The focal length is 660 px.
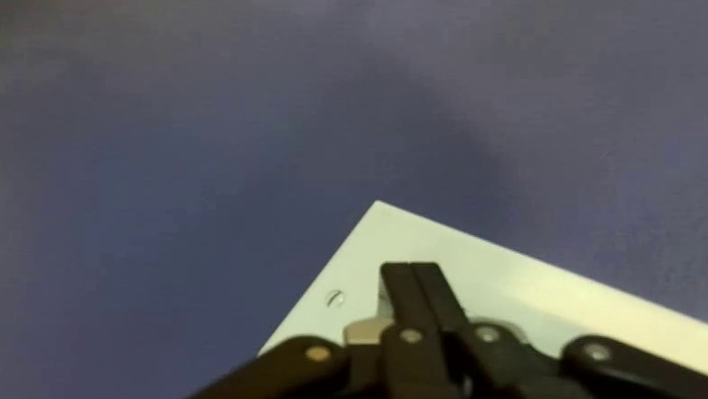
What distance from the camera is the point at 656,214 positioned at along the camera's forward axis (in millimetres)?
192

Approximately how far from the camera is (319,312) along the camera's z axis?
0.221m

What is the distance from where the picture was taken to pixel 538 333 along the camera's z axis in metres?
0.183

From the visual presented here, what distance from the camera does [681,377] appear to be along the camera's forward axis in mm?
117

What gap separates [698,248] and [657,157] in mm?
34

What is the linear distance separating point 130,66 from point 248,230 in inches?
8.32

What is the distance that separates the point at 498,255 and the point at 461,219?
0.81 inches

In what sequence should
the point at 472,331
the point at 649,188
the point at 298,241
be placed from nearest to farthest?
the point at 472,331 → the point at 649,188 → the point at 298,241

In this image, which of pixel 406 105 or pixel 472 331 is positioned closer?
pixel 472 331

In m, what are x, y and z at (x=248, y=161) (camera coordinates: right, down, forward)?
(-0.047, -0.017, 0.294)

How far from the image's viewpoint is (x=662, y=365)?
120 mm

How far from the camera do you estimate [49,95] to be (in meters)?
0.454

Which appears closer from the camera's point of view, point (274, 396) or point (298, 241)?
point (274, 396)

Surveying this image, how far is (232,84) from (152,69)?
0.287 feet

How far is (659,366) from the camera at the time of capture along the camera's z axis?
120 millimetres

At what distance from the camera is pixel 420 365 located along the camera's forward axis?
11.5 cm

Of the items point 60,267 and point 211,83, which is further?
point 211,83

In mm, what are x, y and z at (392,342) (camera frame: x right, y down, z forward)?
(7, 27, 125)

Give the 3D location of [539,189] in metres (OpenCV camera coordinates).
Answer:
(0.057, -0.003, 0.214)

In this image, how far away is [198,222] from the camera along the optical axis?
0.925ft

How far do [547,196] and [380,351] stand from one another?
0.107 m

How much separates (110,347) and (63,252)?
8.2cm

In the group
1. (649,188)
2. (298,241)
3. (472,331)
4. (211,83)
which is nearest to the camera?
(472,331)
